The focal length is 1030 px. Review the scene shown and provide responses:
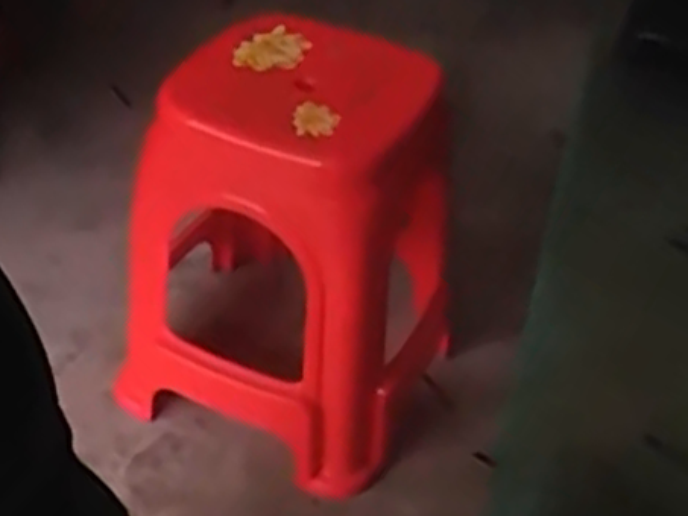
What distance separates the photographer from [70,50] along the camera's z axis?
87.15 inches

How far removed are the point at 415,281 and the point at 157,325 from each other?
0.405 m

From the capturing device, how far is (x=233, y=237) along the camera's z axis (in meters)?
1.615

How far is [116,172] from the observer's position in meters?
2.089

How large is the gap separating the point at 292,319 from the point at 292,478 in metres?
0.315

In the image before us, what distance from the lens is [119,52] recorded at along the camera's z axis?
7.310 ft

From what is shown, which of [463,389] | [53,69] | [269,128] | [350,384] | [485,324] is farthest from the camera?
[53,69]

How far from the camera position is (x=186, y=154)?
47.60 inches

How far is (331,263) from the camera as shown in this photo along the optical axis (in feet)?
3.902

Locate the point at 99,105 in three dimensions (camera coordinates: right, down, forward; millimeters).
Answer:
(-497, -310, 2107)

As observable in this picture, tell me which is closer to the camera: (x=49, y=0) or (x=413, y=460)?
(x=413, y=460)

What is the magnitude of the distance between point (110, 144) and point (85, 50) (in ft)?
0.771

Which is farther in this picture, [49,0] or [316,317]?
[49,0]

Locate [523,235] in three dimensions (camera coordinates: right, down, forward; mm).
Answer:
(277, -34, 1595)

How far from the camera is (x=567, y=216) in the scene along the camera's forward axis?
0.838m

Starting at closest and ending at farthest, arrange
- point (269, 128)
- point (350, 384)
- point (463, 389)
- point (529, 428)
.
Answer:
point (529, 428), point (269, 128), point (350, 384), point (463, 389)

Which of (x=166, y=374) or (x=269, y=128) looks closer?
(x=269, y=128)

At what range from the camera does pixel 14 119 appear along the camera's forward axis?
2.206 metres

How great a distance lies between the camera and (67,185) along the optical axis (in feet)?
6.967

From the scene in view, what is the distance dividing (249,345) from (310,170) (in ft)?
1.786

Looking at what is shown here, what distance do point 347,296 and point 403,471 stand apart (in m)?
0.277

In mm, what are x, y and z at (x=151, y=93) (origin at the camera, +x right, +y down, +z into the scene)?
(-392, -335, 2108)

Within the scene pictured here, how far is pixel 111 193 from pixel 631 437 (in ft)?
5.142
